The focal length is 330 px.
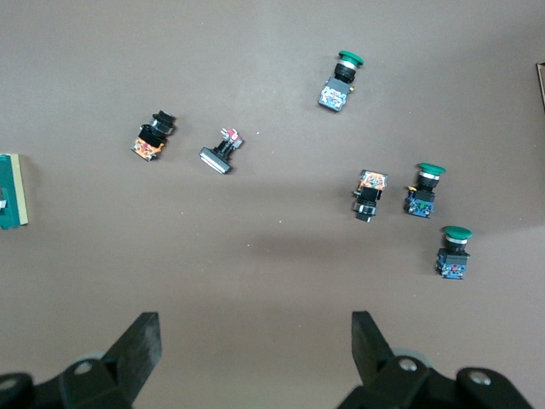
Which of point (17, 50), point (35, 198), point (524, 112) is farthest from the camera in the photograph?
point (35, 198)

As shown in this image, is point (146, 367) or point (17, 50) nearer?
point (146, 367)

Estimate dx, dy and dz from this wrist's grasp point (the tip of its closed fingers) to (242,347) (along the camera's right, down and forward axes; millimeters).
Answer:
(-48, 197, 433)

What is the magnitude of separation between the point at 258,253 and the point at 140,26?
15.64 inches

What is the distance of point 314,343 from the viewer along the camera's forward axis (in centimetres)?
58.5

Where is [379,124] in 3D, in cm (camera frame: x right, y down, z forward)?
(15.8, -12.3, 49.8)

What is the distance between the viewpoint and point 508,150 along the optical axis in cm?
49.2

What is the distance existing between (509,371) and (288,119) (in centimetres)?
57.4

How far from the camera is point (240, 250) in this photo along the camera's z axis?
557 millimetres

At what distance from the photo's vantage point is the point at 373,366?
11.6 cm

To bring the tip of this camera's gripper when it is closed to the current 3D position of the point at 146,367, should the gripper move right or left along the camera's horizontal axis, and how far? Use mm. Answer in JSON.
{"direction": "left", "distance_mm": 43}

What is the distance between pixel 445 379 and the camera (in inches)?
4.15

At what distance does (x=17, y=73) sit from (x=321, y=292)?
609 millimetres

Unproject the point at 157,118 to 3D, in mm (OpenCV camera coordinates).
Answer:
(-174, -129, 489)

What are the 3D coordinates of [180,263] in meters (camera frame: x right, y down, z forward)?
(-0.164, 0.100, 0.571)

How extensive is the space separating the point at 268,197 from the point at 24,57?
1.456 ft

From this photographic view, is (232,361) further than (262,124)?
Yes

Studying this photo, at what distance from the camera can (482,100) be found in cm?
48.0

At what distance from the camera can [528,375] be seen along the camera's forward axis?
566 millimetres

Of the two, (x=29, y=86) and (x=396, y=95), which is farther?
(x=29, y=86)

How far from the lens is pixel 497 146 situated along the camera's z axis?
492 mm

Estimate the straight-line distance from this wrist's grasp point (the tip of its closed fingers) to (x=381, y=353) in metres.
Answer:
0.070

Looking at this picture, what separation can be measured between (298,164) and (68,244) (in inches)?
16.88

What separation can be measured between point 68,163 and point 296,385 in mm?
561

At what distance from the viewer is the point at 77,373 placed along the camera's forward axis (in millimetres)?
103

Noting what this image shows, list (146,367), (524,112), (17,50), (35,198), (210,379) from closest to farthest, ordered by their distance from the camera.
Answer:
1. (146,367)
2. (524,112)
3. (17,50)
4. (35,198)
5. (210,379)

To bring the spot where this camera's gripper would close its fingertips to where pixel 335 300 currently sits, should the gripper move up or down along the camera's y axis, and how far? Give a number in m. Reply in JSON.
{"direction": "down", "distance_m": 0.102}
